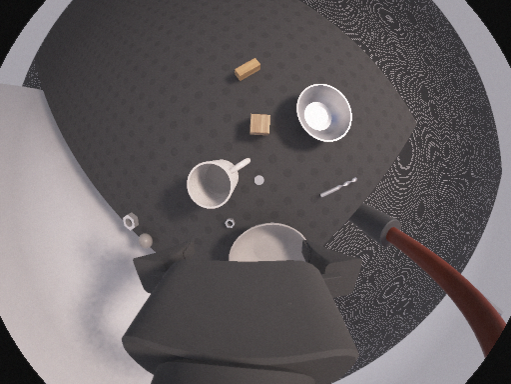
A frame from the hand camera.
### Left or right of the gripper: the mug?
Left.

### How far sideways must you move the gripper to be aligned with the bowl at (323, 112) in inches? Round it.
Right by 6 inches.

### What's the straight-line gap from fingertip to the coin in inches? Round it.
9 inches.

